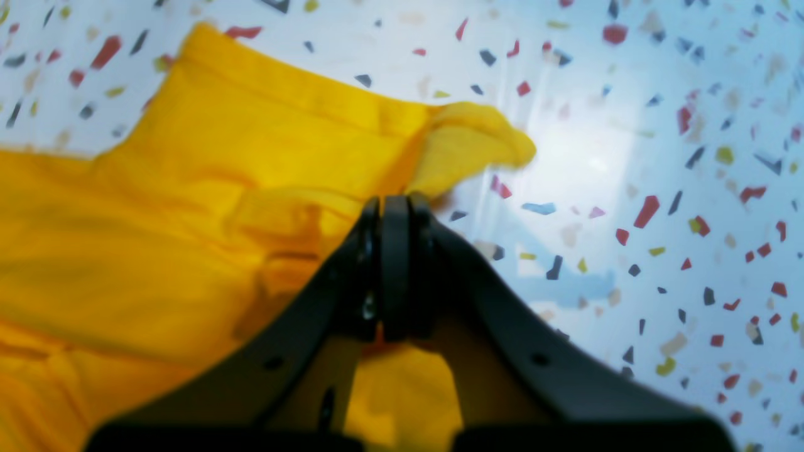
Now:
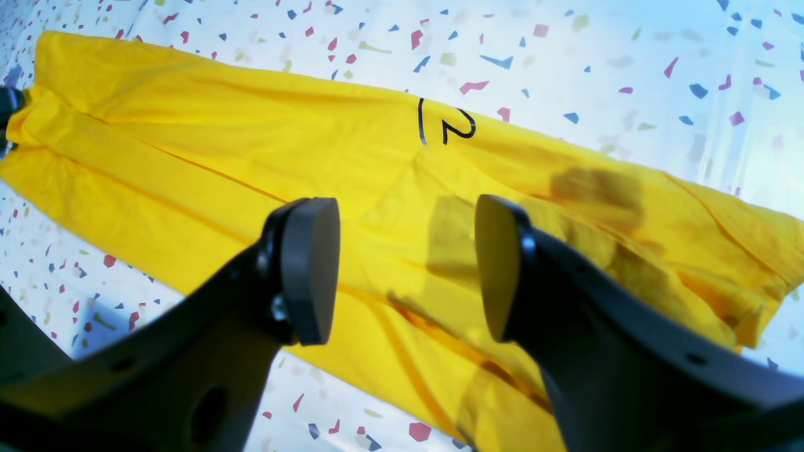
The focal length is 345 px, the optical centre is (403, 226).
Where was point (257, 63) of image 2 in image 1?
out of view
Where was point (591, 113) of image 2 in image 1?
[415, 66]
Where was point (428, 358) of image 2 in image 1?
hidden
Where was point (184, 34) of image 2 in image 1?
out of view
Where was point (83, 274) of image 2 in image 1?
out of view
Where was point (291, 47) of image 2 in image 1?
out of view
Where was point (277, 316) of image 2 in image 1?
on the gripper
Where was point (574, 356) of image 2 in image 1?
on the gripper
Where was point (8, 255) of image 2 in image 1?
out of view
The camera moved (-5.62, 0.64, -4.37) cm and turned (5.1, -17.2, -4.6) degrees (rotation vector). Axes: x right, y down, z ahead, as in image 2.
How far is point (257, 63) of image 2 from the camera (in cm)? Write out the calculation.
Match in image 1: out of view, so can't triangulate
Depth ≈ 29.7 cm
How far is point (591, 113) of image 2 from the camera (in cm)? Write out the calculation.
Match in image 1: (415, 66)
Lens distortion: small
With the camera's turn undone = (415, 66) rotated by (-5.1, 17.2, 4.6) degrees = (533, 99)
Shift in x = 533 − 591 = -58 px
Pixels from centre = 533 − 403 = 130 px
Depth = (focal length × move right − pixels from centre × move ahead) ÷ shift = (345 × (-5.62) − 130 × (-4.37)) ÷ (-58) = (-1938.9 − (-568.1)) ÷ (-58) = -1370.8 ÷ (-58) = 23.6 cm
